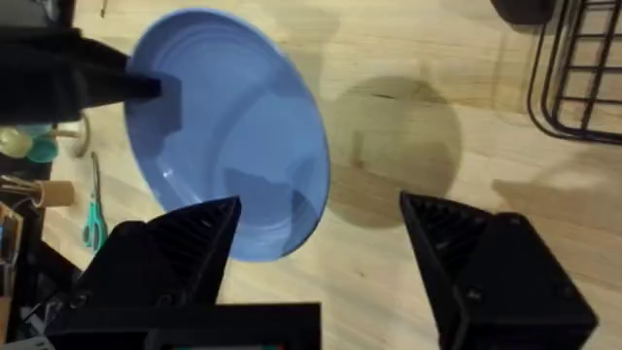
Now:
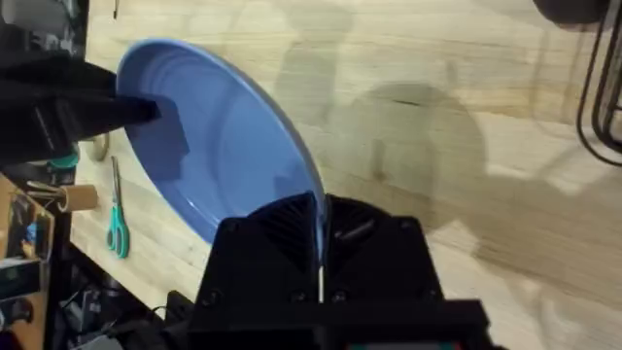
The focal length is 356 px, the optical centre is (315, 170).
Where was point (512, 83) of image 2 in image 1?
[477, 78]
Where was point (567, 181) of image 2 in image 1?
[524, 164]
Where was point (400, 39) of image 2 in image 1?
[380, 39]
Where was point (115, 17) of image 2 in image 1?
[102, 16]
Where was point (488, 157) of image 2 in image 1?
[458, 143]
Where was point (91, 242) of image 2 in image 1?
[65, 240]
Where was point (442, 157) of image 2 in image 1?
[416, 145]
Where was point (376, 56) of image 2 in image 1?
[358, 55]
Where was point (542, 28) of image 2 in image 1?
[500, 31]
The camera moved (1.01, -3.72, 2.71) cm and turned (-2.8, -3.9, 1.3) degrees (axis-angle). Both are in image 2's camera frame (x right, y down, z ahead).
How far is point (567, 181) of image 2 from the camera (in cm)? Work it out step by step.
Match in image 1: (524, 164)
Lens distortion: small
With the camera's turn undone = (524, 164) rotated by (2.8, 3.9, -1.3) degrees = (558, 141)
Disparity in y = 141 - 181 = -40 px
Pixels from centre = 141 - 170 = -29 px
Depth = (focal length × move down - pixels from centre × move ahead) / disparity = (356 × (-3.72) - (-29) × 2.71) / (-40) = (-1324.32 - (-78.59)) / (-40) = -1245.73 / (-40) = 31.1 cm
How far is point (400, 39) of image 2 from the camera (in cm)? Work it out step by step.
Match in image 1: (380, 39)
Lens distortion: small
With the camera's turn undone = (380, 39) rotated by (2.8, 3.9, -1.3) degrees = (404, 15)
Disparity in y = 15 - 39 = -24 px
Pixels from centre = 15 - 170 = -155 px
Depth = (focal length × move down - pixels from centre × move ahead) / disparity = (356 × (-3.72) - (-155) × 2.71) / (-24) = (-1324.32 - (-420.05)) / (-24) = -904.27 / (-24) = 37.7 cm
